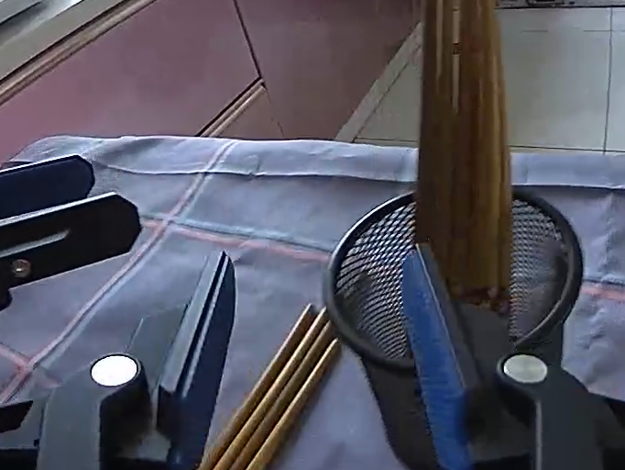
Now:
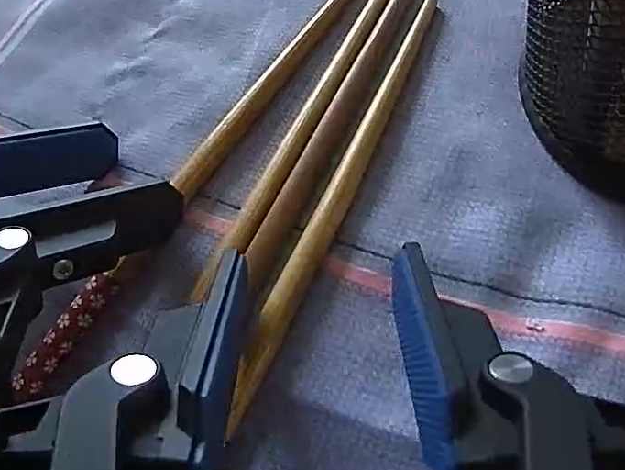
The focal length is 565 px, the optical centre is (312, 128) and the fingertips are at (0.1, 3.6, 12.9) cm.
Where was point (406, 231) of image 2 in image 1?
out of view
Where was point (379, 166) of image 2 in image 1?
[286, 448]
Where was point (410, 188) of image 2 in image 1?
[304, 462]
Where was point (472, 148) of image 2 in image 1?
[344, 442]
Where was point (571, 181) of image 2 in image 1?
[400, 464]
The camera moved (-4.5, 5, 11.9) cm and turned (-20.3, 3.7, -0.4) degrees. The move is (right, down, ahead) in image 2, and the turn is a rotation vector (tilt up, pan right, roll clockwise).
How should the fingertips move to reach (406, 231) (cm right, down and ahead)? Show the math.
In image 1: out of view, so can't triangulate
Estimated depth ≈ 13.5 cm
Right of the camera = (x - centre x) × depth / focal length = (406 - 312) × 13.5 / 565 = 2.2 cm
Down from the camera = (y - centre y) × depth / focal length = (231 - 128) × 13.5 / 565 = 2.5 cm
From the fingertips = (right, down, depth) - fingertips = (2.2, 2.5, 13.5) - (0.1, 3.6, 12.9) = (2.1, -1.1, 0.6) cm
Would the fingertips close on that exact spot? maybe
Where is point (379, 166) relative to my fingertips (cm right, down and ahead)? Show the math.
In image 1: (286, 448)
Lens distortion: large, but it has little effect on this depth
Without the rotation = (286, 448) rotated by (20.3, -3.7, 0.4) degrees = (253, 220)
Parallax in x = 253 - 379 = -126 px
Pixels from centre = 253 - 312 = -59 px
Depth = (focal length × move right - pixels from centre × move ahead) / parallax = (565 × (-4.5) - (-59) × 11.9) / (-126) = (-2542.5 - (-702.1)) / (-126) = -1840.4 / (-126) = 14.6 cm
Right of the camera = (x - centre x) × depth / focal length = (379 - 312) × 14.6 / 565 = 1.7 cm
Down from the camera = (y - centre y) × depth / focal length = (166 - 128) × 14.6 / 565 = 1.0 cm
From the fingertips = (right, down, depth) - fingertips = (1.7, 1.0, 14.6) - (0.1, 3.6, 12.9) = (1.6, -2.6, 1.7) cm
Would the fingertips close on that exact spot? no
